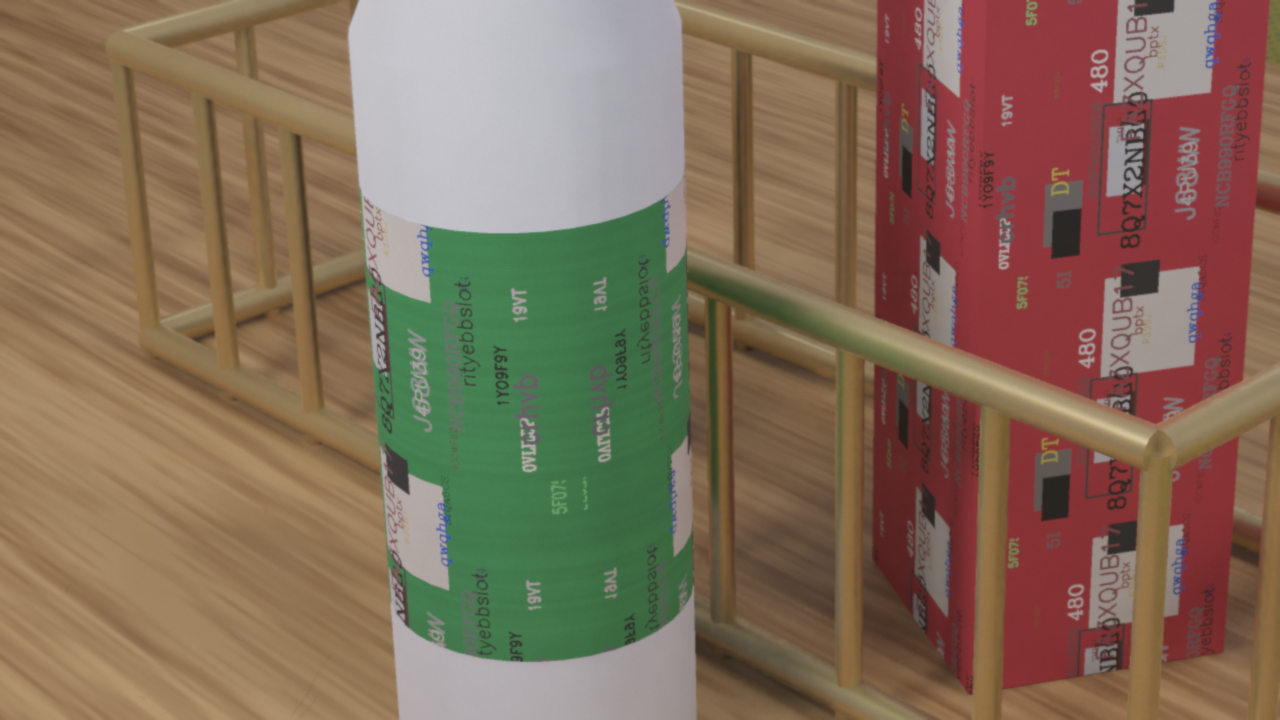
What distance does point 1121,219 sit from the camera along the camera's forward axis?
662 mm

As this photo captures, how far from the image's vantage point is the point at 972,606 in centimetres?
69.6

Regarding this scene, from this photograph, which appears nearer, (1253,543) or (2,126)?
(1253,543)

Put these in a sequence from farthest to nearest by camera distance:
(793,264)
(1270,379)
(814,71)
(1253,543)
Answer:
(793,264) > (814,71) > (1253,543) > (1270,379)

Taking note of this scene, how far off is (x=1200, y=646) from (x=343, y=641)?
0.751ft

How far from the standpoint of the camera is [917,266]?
2.303ft

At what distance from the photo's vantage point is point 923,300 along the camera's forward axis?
0.701 m

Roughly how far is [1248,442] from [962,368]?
0.240 meters

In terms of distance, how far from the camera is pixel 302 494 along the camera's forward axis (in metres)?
0.822

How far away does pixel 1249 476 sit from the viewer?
2.675 feet

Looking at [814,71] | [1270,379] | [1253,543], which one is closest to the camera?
[1270,379]

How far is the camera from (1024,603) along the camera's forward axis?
0.700m

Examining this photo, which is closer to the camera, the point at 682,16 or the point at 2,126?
the point at 682,16

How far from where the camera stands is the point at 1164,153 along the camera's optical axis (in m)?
0.658

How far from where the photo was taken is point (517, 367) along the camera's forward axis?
61.9 centimetres

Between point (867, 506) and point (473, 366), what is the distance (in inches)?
8.47

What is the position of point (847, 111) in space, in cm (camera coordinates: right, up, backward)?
(6.3, 7.6, -83.6)

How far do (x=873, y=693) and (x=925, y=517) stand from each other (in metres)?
0.057

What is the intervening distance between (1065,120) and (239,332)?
0.374 metres

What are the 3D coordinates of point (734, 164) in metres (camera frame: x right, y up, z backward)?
(0.030, 0.063, -0.881)

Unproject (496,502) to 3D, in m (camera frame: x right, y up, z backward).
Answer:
(-0.033, -0.033, -0.635)

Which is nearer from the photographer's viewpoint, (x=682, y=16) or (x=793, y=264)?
(x=682, y=16)

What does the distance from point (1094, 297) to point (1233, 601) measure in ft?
0.409
